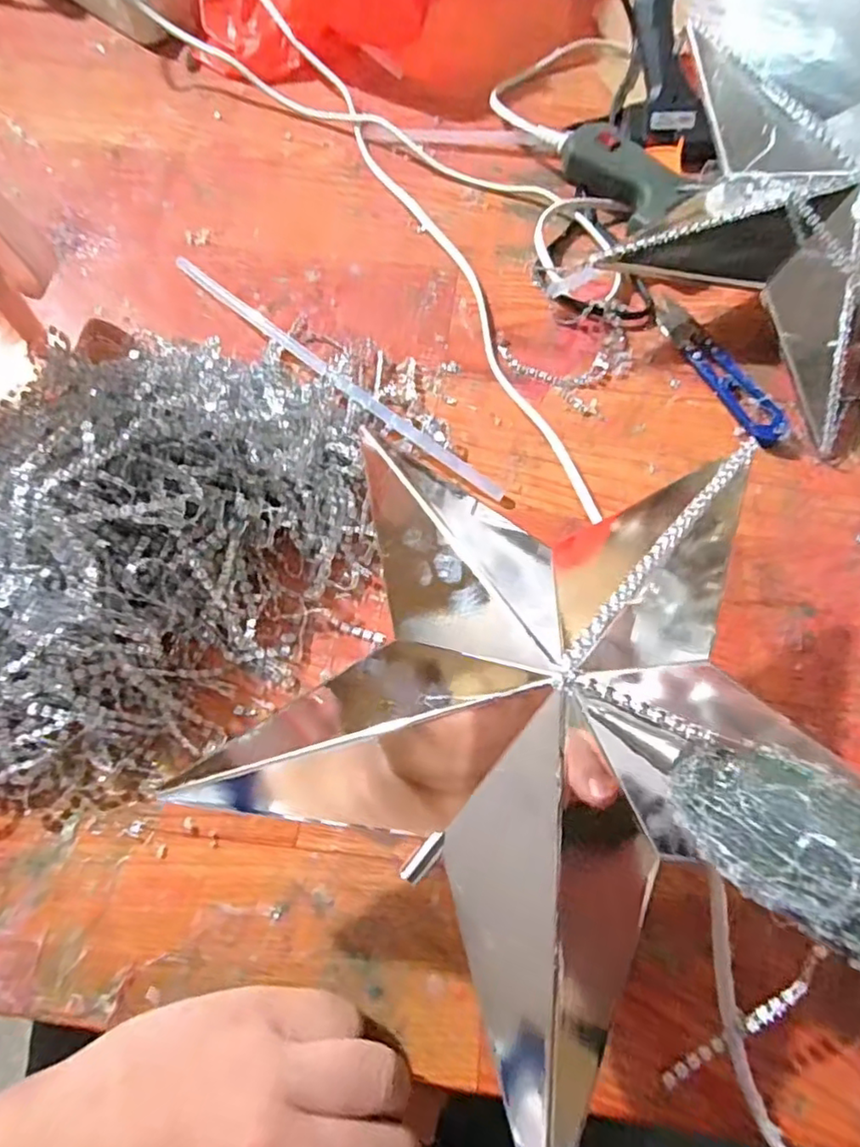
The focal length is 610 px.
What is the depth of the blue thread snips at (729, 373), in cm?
35.8
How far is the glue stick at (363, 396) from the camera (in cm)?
36.0
